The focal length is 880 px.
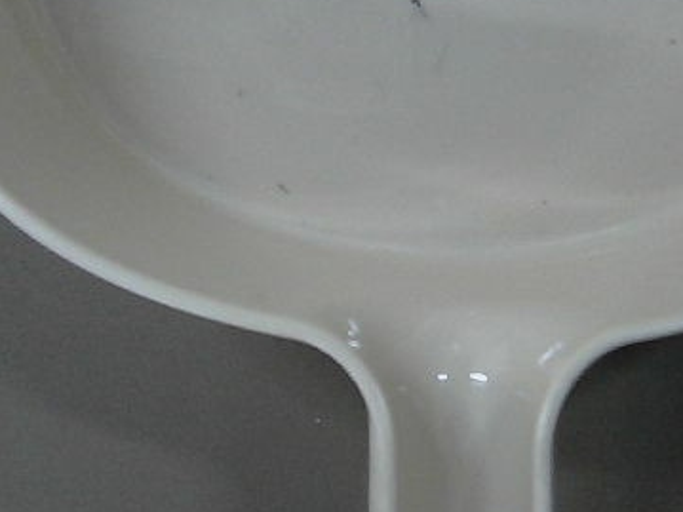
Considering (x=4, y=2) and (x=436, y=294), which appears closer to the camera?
(x=436, y=294)

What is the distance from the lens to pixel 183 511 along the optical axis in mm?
216

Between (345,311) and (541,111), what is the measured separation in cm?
6.7

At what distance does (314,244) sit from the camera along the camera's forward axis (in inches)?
7.38

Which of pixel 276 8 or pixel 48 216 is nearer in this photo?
pixel 48 216

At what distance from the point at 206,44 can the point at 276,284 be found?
0.062m

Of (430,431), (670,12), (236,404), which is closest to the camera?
(430,431)

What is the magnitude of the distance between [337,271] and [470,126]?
4.6 cm

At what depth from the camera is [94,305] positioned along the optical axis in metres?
0.216

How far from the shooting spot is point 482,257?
0.184 meters

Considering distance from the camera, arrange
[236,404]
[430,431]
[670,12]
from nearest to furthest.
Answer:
[430,431] < [670,12] < [236,404]

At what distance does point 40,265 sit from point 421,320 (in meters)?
0.103

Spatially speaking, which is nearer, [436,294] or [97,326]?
[436,294]

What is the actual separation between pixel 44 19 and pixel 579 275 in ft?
0.421

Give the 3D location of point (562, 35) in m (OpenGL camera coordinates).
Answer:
(0.048, 0.048, -0.192)

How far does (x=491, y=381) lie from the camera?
15.2cm

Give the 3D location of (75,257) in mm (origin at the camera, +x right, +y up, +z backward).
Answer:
(-47, 0, -161)

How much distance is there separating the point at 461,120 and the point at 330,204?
0.113 feet

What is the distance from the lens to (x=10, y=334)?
21.7 cm

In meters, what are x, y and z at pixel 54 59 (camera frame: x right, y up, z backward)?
(-0.063, 0.043, -0.198)

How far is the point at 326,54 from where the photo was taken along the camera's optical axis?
0.197 metres

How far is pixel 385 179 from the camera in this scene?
19.4 centimetres

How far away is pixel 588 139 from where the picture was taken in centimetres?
19.1
